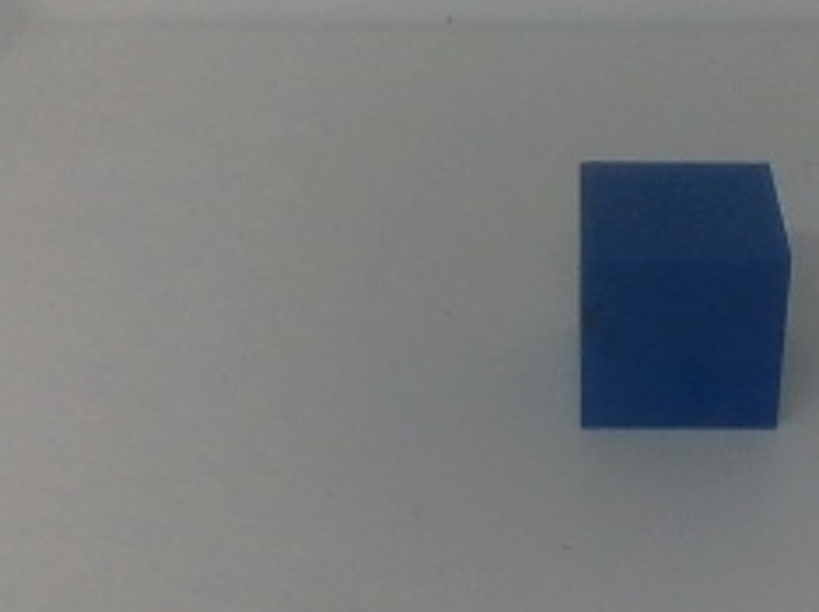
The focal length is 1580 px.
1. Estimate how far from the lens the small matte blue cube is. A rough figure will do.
37cm
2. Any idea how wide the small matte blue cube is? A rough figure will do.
5cm
